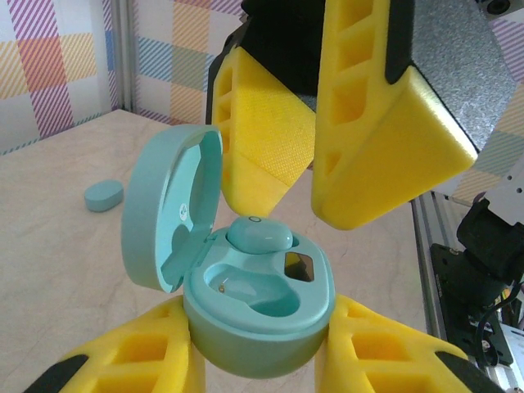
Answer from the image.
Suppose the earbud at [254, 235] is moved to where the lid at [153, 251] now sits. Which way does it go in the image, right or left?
left
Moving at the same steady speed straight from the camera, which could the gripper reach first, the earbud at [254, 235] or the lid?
the lid
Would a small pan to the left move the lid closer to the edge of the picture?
no
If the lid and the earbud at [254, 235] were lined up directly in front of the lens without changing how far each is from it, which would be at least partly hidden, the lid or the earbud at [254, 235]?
the earbud
